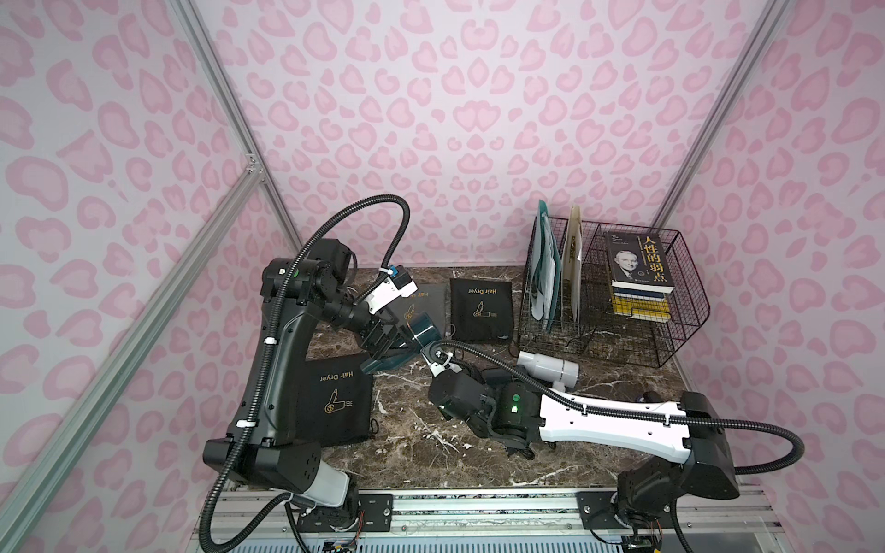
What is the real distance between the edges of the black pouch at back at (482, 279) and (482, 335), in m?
0.211
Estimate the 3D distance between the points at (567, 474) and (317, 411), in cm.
64.2
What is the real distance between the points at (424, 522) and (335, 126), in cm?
97.6
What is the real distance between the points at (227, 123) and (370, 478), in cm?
92.6
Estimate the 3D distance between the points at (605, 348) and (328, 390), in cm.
80.0
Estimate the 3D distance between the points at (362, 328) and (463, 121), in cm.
62.9
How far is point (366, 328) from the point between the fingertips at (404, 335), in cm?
10.3
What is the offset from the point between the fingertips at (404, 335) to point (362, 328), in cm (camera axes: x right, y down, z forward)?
-6.0, -2.2, -8.7
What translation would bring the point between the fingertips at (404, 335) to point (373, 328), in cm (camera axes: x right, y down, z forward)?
-3.7, -2.3, -10.2
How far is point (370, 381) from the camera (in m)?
0.948
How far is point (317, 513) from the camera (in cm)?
68.9
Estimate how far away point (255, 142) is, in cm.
91.4
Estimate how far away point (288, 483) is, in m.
0.414
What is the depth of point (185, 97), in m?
0.727
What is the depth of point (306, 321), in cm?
45.6
